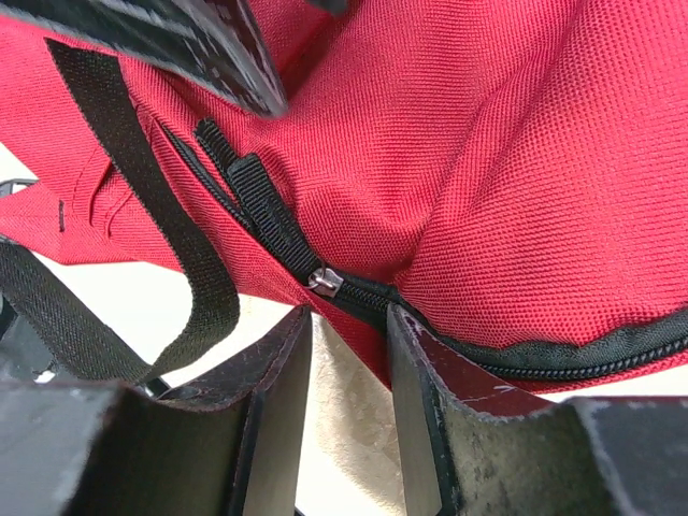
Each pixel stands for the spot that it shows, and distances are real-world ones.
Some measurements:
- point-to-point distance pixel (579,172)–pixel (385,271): 62 millimetres.
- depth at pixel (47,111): 166 millimetres.
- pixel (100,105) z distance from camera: 135 millimetres.
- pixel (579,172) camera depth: 98 millimetres.
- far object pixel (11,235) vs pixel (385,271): Pixel (11,235).
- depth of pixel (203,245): 149 millimetres.
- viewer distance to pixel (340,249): 136 millimetres.
